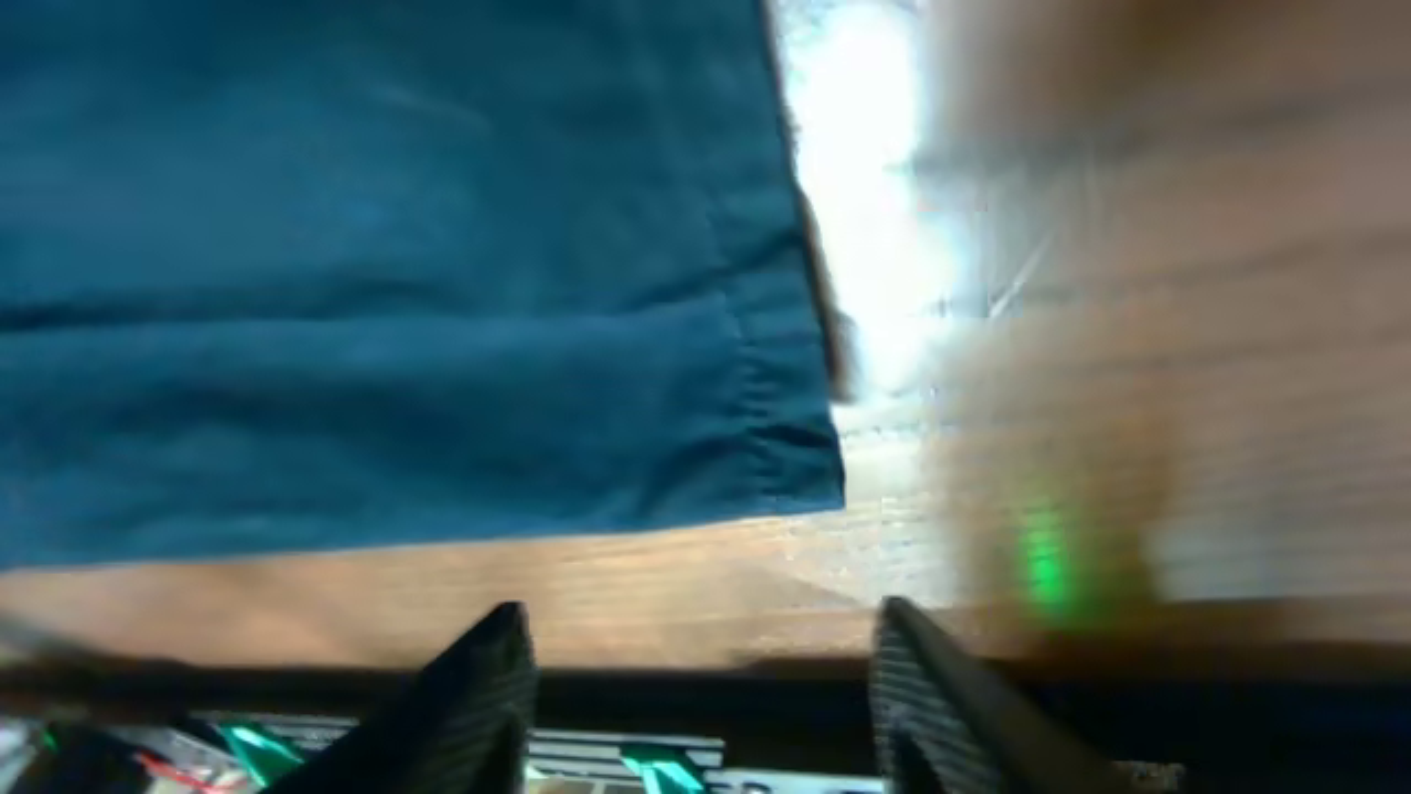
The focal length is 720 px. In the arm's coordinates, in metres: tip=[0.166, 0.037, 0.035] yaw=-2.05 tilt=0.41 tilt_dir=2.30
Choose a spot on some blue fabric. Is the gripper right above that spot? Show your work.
Blue fabric: at (408, 307)
Going straight down, the gripper lands at: (737, 425)
Offset right in the picture: about -0.058 m
Offset up in the picture: about 0.014 m
Picture right, in the arm's axes = (cos(yaw), sin(yaw)) = (cos(-2.05), sin(-2.05)) = (-0.461, -0.887)
Picture up, in the arm's axes = (-sin(yaw), cos(yaw)) = (0.887, -0.461)
Move = offset right * picture right + offset up * picture up = -0.058 * (-0.461, -0.887) + 0.014 * (0.887, -0.461) = (0.039, 0.045) m
Target = tip + move = (0.166, 0.037) + (0.039, 0.045) = (0.205, 0.082) m
Distance to move = sqrt(0.039^2 + 0.045^2) = 0.060 m
Lined up (within 0.02 m)? 0.060 >= 0.02, so no
